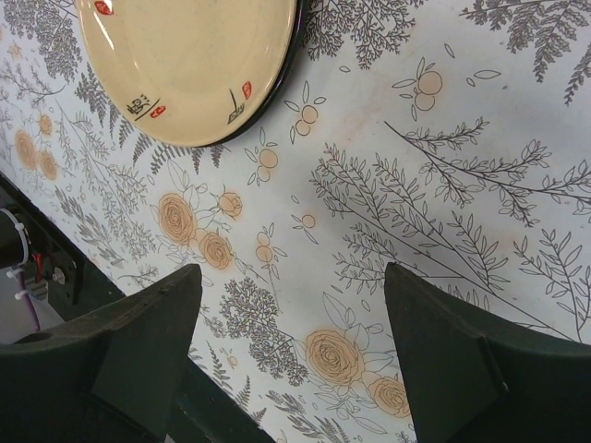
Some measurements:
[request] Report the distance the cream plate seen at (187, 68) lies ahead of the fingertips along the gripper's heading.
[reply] approx. 12.3 centimeters
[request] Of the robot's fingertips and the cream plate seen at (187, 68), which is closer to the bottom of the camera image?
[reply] the robot's fingertips
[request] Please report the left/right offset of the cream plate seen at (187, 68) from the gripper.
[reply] 6.2 centimeters left
